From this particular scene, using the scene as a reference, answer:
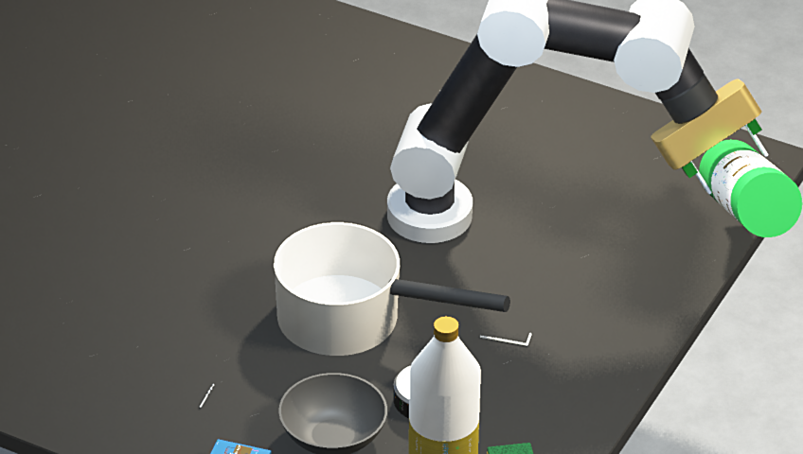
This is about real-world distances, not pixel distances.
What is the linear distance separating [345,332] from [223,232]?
0.315 m

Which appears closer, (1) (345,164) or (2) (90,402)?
(2) (90,402)

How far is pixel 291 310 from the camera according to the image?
4238mm

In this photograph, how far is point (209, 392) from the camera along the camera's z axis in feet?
13.769

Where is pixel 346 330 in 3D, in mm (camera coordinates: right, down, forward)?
(-75, 140, 4228)

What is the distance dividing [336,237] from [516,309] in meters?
0.267

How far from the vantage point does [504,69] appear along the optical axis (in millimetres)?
4243

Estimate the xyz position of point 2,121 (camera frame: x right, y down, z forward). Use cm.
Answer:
(-59.0, -15.6, 464.2)

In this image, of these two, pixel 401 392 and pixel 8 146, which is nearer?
pixel 401 392

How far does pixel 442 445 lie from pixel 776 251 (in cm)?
159.5

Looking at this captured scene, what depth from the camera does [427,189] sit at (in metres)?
4.383

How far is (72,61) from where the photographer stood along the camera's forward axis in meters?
4.755

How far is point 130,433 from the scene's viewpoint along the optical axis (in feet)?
13.577

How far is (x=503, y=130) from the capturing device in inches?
182.54

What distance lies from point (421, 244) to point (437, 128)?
193 mm

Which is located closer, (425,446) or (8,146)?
(425,446)

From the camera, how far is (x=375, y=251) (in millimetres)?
4327
